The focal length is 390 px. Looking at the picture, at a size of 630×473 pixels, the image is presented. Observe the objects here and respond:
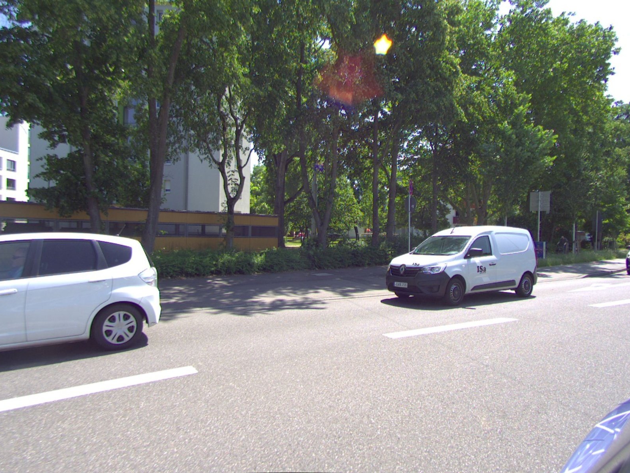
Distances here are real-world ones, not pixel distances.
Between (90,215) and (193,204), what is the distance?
26480 millimetres

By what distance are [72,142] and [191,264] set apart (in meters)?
4.89

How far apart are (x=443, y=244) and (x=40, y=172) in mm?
11955

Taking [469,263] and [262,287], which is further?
[262,287]

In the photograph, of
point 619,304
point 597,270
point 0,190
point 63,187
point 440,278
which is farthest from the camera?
point 0,190

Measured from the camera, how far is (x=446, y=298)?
8759 millimetres

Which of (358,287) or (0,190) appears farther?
(0,190)

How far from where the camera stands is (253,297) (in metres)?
9.23

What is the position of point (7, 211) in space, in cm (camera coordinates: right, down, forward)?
(-984, -76, 1199)

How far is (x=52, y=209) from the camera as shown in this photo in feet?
42.1

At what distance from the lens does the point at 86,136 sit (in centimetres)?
1107

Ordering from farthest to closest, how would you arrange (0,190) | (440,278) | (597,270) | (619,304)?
(0,190)
(597,270)
(619,304)
(440,278)

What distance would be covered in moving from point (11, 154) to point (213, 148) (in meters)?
59.8

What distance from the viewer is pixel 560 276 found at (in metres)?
15.5

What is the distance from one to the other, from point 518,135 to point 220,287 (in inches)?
623

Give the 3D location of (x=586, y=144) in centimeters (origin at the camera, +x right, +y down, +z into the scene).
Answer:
(1834, -603, 2744)

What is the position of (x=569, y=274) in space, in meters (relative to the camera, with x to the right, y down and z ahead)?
(10.09, 1.47, 16.12)

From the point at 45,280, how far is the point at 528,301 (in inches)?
381

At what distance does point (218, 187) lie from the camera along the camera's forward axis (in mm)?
36488

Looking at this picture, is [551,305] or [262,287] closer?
[551,305]

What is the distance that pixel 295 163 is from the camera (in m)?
21.3

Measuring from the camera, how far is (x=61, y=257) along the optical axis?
16.5 ft

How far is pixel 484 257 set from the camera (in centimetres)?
933
